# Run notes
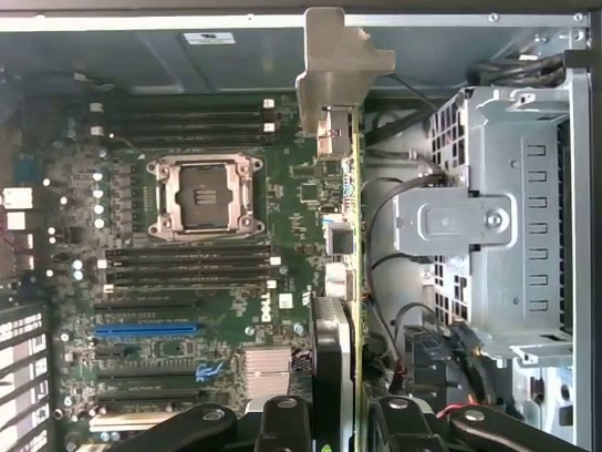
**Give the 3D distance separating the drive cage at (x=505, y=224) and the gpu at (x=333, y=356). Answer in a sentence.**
The actual distance between the drive cage at (x=505, y=224) and the gpu at (x=333, y=356) is close to 23.5 cm.

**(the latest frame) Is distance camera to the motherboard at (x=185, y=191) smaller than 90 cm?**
yes

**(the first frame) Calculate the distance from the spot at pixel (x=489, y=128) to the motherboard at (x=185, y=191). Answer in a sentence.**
A straight line from the spot at pixel (x=489, y=128) to the motherboard at (x=185, y=191) would be 25.4 cm long.

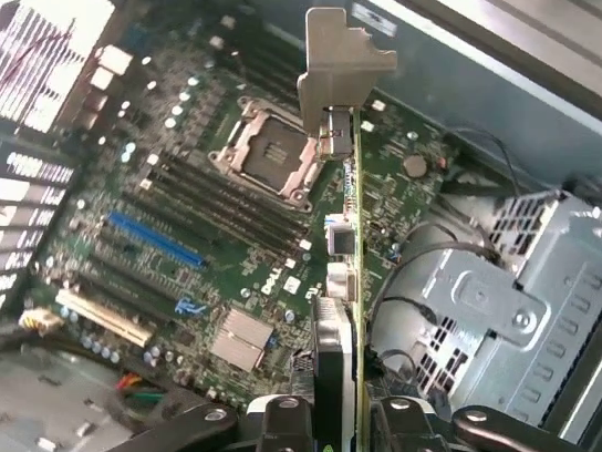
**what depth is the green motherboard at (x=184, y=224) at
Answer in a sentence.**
The estimated depth of the green motherboard at (x=184, y=224) from the camera is 38.8 cm.

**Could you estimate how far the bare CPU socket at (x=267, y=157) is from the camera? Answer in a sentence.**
From the viewpoint of this photo, the bare CPU socket at (x=267, y=157) is 38.8 cm away.

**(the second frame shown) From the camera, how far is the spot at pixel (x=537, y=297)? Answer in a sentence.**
The spot at pixel (x=537, y=297) lies at roughly 30.9 cm from the camera.

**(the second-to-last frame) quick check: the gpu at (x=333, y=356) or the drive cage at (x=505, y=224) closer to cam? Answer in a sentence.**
Between the gpu at (x=333, y=356) and the drive cage at (x=505, y=224), the one closer to the camera is the gpu.

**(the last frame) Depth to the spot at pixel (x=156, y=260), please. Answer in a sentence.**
Measured from the camera, the spot at pixel (x=156, y=260) is 39.0 cm away.

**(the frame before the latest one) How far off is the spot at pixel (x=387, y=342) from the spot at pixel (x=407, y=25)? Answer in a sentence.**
The actual distance between the spot at pixel (x=407, y=25) and the spot at pixel (x=387, y=342) is close to 26.6 cm.

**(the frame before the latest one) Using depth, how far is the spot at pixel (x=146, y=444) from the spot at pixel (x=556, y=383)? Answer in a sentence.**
From the spot at pixel (x=146, y=444) to the spot at pixel (x=556, y=383) it is 29.0 cm.

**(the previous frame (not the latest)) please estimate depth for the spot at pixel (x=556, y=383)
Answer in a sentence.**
The camera sees the spot at pixel (x=556, y=383) at a depth of 28.3 cm.

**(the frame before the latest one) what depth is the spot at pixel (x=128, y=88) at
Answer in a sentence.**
Relative to the camera, the spot at pixel (x=128, y=88) sits at a depth of 38.5 cm.

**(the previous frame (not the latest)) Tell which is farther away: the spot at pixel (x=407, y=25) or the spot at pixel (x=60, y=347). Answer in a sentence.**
Out of the spot at pixel (x=407, y=25) and the spot at pixel (x=60, y=347), the one further from the camera is the spot at pixel (x=60, y=347).

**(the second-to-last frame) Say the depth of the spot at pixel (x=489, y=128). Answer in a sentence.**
The z-distance from the camera to the spot at pixel (x=489, y=128) is 31.2 cm.

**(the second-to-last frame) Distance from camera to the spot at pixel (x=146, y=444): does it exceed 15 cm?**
no

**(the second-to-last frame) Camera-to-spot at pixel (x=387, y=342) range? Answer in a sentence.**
The depth of the spot at pixel (x=387, y=342) is 39.4 cm.

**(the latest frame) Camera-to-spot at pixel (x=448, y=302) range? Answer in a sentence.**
The scene depth at the spot at pixel (x=448, y=302) is 30.9 cm.

